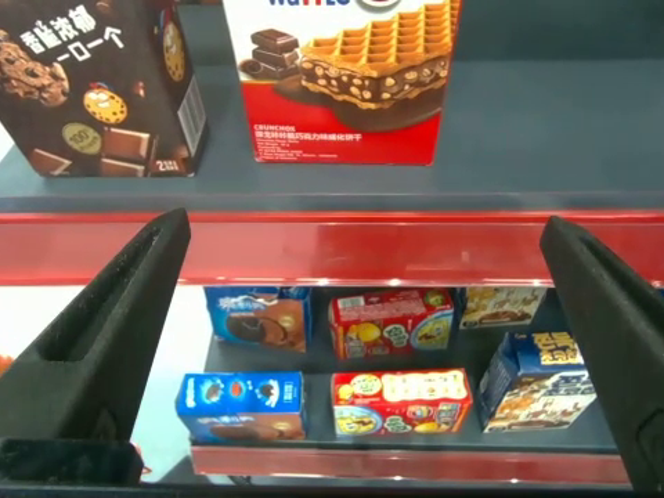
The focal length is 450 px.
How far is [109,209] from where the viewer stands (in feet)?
0.735

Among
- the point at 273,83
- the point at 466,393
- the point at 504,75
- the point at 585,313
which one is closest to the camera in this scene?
the point at 585,313

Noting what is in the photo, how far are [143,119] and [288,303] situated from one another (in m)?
0.345

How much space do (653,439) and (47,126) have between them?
0.810 ft

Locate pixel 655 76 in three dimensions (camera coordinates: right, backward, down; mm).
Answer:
(200, -280, -107)

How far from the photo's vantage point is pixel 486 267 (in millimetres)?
223

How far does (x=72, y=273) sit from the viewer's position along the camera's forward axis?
0.225m

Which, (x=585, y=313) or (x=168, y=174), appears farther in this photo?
(x=168, y=174)

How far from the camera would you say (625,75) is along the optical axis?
280 mm

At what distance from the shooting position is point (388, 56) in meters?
0.184

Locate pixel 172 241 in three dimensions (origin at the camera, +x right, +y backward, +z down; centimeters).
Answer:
(-4.0, -11.3, -0.2)

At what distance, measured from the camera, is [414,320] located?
0.517m

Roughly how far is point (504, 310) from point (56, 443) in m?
0.560

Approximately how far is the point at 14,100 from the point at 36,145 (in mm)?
24

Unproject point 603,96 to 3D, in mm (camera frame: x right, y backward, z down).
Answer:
(161, -268, -91)

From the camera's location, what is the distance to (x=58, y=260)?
8.75 inches

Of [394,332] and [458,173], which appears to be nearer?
[458,173]

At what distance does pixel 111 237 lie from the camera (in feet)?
0.713

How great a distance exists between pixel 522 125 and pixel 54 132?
23.8 cm

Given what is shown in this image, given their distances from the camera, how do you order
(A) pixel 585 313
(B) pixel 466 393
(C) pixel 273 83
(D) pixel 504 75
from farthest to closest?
1. (B) pixel 466 393
2. (D) pixel 504 75
3. (C) pixel 273 83
4. (A) pixel 585 313

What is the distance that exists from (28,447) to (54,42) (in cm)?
17.5

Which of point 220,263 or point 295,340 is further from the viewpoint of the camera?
point 295,340

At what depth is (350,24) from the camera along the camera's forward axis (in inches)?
6.82
